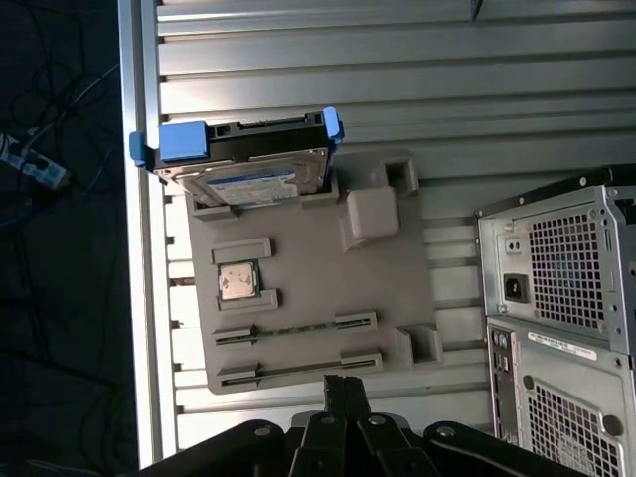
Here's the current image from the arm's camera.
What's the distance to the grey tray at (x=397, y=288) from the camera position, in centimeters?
36.7 centimeters
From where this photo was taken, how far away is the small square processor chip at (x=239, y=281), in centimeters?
35.5 centimeters
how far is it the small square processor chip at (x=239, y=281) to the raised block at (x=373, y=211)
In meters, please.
0.169 meters
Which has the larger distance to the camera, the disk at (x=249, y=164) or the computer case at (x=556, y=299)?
the computer case
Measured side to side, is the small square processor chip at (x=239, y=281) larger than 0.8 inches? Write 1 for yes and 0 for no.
1
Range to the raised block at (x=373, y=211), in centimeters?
23.1 centimeters
